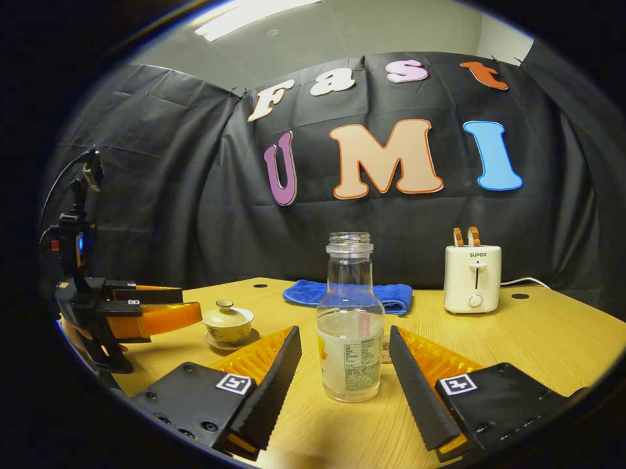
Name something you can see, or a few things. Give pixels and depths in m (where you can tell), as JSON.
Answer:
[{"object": "light wooden table", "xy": [558, 339]}, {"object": "upright bottle", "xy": [350, 329], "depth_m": 0.137}, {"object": "white toaster", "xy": [472, 279], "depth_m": 0.299}, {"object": "black cloth", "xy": [193, 196], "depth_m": 0.975}, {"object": "pale ceiling", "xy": [349, 29]}, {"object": "bright light strip", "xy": [252, 9]}]

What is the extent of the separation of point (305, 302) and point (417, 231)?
391 mm

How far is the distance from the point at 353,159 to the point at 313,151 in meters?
0.190

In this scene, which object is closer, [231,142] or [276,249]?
[276,249]

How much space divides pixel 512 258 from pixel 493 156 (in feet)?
1.171

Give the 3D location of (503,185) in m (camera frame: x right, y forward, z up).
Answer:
(0.529, 0.394, 0.169)

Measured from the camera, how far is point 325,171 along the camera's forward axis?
0.736 m

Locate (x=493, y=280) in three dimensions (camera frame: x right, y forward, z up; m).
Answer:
(0.333, 0.271, -0.098)

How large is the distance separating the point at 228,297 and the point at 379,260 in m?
0.488

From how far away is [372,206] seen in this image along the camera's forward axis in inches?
25.10

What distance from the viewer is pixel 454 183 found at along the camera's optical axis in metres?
0.487

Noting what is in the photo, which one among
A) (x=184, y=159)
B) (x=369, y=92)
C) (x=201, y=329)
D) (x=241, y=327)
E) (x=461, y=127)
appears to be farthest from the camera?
(x=184, y=159)

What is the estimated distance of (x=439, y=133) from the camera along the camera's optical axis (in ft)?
1.635

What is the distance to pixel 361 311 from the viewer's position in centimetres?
14.3

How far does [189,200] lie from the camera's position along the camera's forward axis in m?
0.962

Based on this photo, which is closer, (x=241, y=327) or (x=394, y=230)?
(x=241, y=327)

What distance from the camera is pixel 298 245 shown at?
0.812m

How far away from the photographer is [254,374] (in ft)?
0.264
